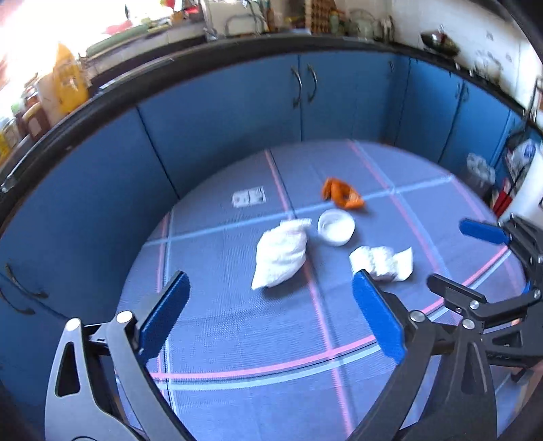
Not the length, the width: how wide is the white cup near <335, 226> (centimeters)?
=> About 4.1 cm across.
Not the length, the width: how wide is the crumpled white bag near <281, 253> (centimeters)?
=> About 4.6 cm across.
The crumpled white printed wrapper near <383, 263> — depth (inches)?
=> That's 7.0 in.
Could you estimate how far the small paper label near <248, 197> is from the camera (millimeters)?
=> 271 mm, roughly.
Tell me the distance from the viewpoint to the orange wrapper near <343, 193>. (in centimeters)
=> Around 24.4 cm.
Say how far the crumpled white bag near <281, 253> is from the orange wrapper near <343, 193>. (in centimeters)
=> 11.5 cm or so.
